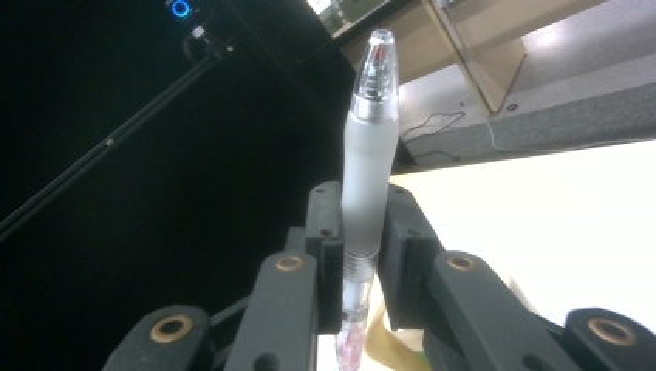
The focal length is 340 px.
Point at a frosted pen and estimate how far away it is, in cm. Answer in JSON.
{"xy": [372, 119], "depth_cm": 7.2}
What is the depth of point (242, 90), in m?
1.335
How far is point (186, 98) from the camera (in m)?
1.224
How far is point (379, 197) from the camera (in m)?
0.083
